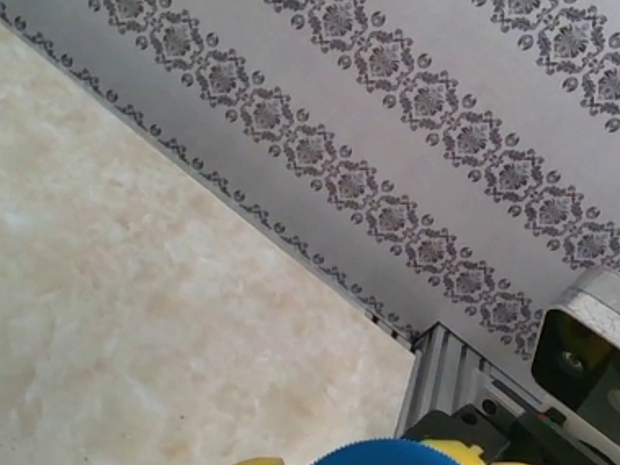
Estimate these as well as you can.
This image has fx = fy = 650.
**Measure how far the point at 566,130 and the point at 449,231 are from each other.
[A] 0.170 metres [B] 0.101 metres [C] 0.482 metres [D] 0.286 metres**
[A] 0.170 metres

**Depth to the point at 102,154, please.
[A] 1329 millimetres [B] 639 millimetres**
[B] 639 millimetres

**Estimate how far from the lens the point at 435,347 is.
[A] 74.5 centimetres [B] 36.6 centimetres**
[A] 74.5 centimetres

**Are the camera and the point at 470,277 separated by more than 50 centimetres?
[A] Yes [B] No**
[A] Yes

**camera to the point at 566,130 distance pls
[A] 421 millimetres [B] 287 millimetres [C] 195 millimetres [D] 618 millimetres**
[D] 618 millimetres

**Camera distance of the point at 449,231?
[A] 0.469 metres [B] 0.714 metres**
[B] 0.714 metres

